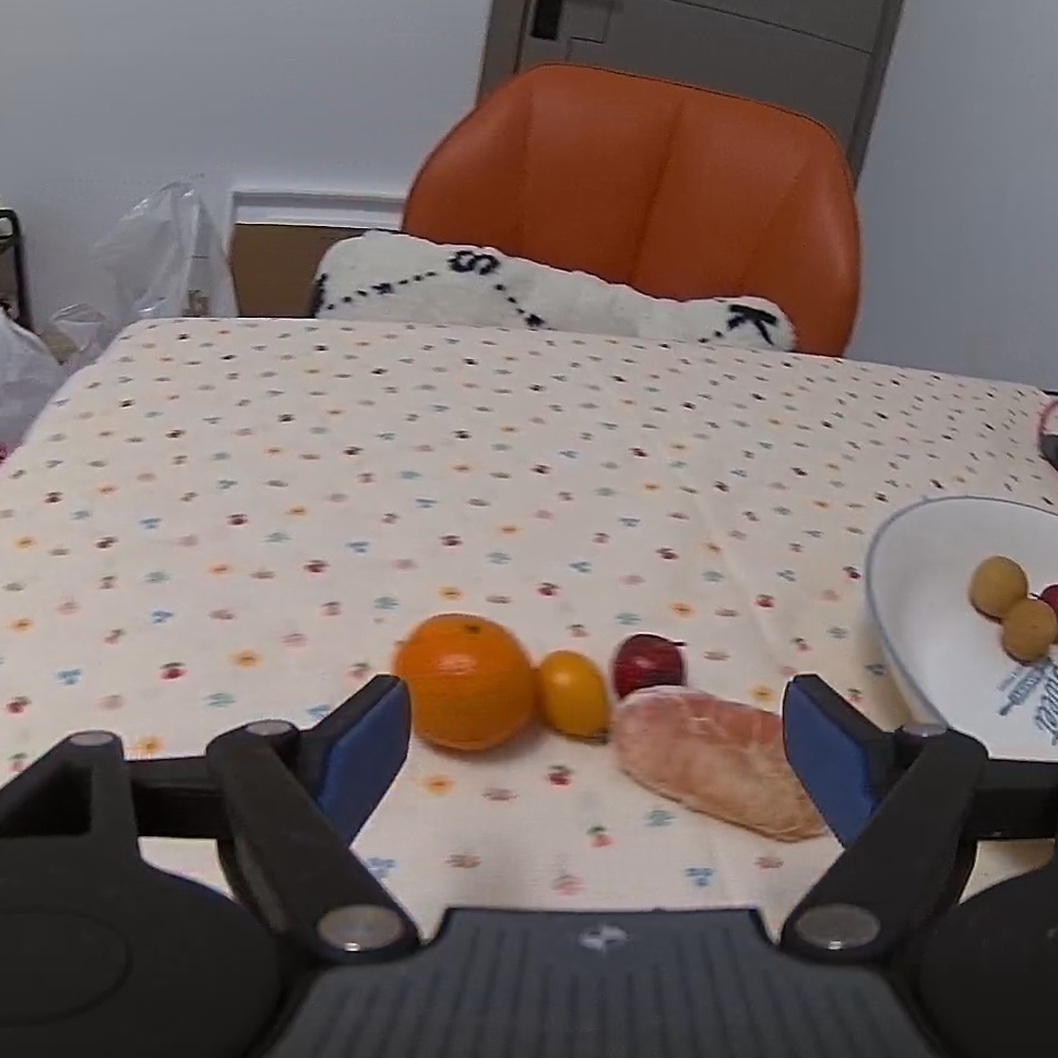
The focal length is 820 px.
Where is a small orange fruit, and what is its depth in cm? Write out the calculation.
Location: (574, 691)
Opposite edges: (573, 652), (573, 736)
Size in the image = 736 - 652 = 84 px
True size ~ 2.6 cm
Distance = focal length * true size / size in the image = 820 * 2.6 / 84 = 25.4 cm
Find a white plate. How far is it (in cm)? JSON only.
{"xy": [950, 672], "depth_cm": 29.8}
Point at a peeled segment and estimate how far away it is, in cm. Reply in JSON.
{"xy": [714, 756], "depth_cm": 23.5}
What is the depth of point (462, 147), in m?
0.796
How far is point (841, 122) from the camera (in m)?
1.683
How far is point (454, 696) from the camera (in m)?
0.224
